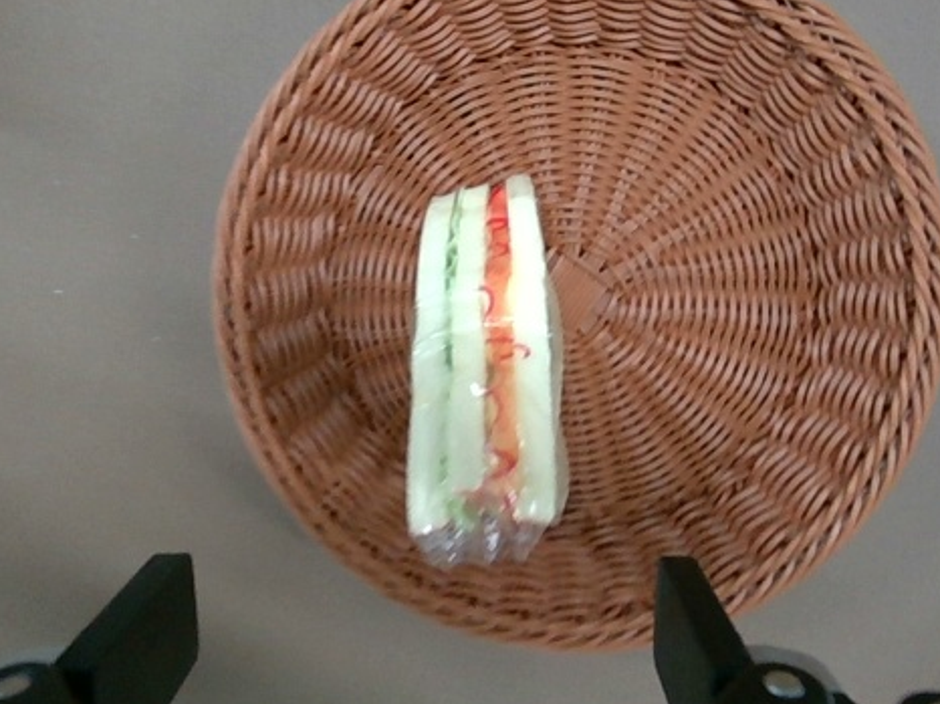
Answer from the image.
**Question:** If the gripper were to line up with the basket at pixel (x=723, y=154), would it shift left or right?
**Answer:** right

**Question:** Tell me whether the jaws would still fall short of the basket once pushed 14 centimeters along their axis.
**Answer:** yes

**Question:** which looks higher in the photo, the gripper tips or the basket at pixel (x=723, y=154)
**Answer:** the basket at pixel (x=723, y=154)

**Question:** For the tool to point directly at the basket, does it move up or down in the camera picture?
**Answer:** up

